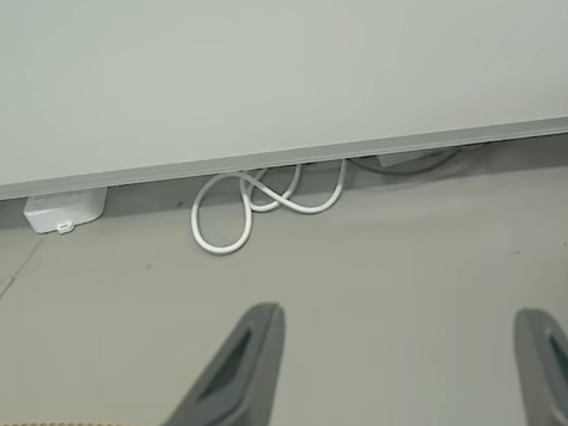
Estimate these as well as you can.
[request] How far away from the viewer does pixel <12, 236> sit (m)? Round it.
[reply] 0.86 m, roughly.
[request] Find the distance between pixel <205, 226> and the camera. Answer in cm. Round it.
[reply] Approximately 76 cm.
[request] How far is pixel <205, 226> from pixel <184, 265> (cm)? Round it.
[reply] Best guess: 7 cm.
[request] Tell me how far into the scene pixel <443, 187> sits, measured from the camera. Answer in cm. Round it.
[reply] 71 cm or so.
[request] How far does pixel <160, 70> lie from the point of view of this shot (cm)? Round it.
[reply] Depth: 67 cm.
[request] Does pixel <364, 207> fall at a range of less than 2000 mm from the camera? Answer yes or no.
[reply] yes
